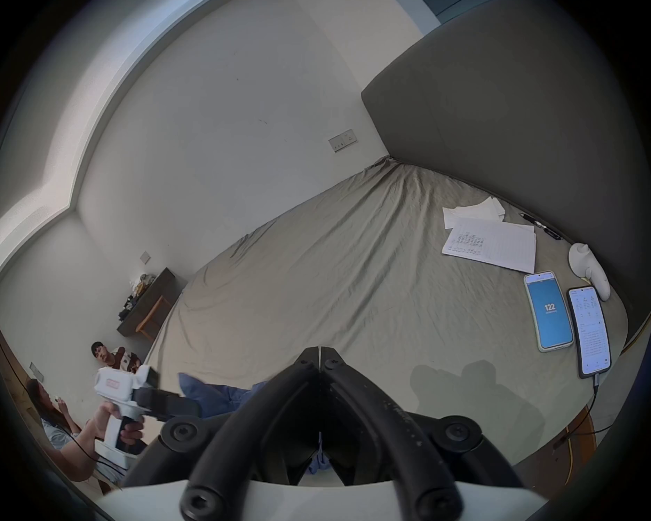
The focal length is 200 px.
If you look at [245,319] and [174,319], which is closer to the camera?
[245,319]

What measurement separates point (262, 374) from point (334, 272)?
33.3 centimetres

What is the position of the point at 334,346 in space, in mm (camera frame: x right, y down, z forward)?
(19, 172, 374)

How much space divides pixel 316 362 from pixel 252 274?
83.7 centimetres

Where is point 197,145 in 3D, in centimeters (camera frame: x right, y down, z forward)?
(-93.0, -83.9, 108.2)

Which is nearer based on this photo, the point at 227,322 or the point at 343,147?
the point at 227,322

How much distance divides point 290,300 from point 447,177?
736 mm

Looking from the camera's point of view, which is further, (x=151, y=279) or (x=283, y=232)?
(x=151, y=279)

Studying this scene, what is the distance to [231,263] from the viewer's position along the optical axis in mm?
1165

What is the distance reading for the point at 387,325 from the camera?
1.141 feet

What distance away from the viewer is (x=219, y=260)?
1429 millimetres

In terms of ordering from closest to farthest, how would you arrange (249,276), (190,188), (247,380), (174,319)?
(247,380) < (249,276) < (174,319) < (190,188)

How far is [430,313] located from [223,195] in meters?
1.501

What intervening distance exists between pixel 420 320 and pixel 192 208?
66.66 inches

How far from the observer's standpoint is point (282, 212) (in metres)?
1.423

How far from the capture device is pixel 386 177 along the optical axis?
948 mm

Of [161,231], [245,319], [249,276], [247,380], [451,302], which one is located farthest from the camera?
[161,231]

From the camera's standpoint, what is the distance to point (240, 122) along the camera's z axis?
3.420 ft

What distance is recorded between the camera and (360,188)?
1.011 meters

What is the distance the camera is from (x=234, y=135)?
108.8 centimetres

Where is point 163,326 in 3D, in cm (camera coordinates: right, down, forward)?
(-119.6, 48.1, 108.0)

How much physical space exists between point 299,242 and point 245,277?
306mm

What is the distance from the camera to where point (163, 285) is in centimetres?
151.1
